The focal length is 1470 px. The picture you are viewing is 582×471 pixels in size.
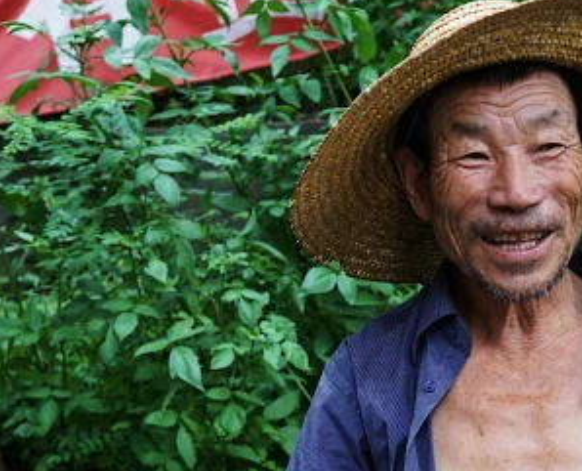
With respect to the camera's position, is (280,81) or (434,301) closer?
(434,301)

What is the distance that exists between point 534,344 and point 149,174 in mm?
1804

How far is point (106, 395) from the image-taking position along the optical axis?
4.28 m

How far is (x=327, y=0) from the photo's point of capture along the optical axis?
4359 millimetres

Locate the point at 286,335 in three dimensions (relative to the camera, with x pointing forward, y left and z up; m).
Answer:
(3.89, 0.01, -0.26)

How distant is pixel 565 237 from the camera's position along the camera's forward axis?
2110 millimetres

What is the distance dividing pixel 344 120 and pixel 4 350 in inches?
97.1

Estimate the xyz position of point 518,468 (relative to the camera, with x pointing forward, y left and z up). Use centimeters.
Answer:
(209, -33, -33)

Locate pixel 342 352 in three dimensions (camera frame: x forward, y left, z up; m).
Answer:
(2.25, -0.08, -0.18)

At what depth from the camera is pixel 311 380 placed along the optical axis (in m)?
4.36

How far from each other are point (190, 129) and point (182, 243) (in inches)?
15.6

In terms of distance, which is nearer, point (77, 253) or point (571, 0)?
point (571, 0)

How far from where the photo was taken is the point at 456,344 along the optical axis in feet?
7.15

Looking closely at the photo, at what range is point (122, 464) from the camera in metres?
4.46

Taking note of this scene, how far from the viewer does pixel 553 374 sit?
215 cm

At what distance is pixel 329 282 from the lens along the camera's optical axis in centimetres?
383

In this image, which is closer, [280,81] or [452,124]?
[452,124]

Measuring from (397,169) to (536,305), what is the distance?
1.09ft

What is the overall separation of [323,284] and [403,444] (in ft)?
5.66

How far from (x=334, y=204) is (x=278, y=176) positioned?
6.65ft

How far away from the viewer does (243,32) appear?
6.24 metres
